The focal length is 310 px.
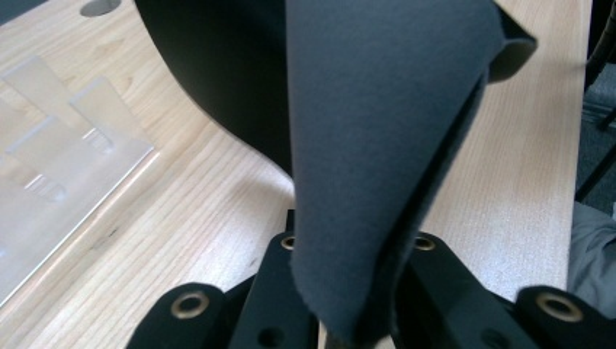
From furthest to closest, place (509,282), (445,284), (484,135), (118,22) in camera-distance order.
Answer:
(118,22) → (484,135) → (509,282) → (445,284)

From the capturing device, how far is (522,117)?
23.0 cm

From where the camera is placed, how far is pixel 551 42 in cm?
27.8

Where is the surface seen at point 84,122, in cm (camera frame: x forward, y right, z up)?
(18.3, -13.2, 3.1)

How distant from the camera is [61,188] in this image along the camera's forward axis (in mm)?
184

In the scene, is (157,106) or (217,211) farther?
(157,106)

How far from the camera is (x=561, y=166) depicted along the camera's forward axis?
204 millimetres

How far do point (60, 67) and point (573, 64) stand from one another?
0.475m

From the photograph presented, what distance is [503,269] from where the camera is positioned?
16.9 cm

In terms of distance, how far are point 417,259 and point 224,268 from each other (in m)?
0.136

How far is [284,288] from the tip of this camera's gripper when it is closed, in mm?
53

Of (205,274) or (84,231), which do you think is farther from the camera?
(84,231)

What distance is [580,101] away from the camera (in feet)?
0.773

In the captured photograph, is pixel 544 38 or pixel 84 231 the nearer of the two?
pixel 84 231

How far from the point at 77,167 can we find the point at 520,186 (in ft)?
0.903

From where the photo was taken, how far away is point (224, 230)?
0.196 m

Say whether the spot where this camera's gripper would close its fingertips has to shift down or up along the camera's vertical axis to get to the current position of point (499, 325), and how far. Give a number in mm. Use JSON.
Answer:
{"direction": "down", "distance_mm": 20}

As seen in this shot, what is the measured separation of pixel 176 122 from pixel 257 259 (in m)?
0.140

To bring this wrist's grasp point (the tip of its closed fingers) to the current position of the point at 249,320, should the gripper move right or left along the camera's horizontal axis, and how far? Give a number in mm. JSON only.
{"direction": "left", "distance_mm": 20}

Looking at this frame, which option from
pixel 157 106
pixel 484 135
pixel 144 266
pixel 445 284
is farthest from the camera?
pixel 157 106

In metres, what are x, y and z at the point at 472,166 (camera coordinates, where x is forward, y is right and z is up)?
(0.209, 0.109, 0.007)

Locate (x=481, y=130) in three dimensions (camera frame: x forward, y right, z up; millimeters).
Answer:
(226, 125, 33)

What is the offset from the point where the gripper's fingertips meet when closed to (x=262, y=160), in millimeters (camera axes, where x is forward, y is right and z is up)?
(114, -43, 17)

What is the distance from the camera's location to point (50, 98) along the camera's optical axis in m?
0.218

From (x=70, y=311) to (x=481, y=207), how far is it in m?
0.247

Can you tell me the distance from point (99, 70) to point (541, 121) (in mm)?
389

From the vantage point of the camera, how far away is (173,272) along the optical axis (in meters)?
0.182
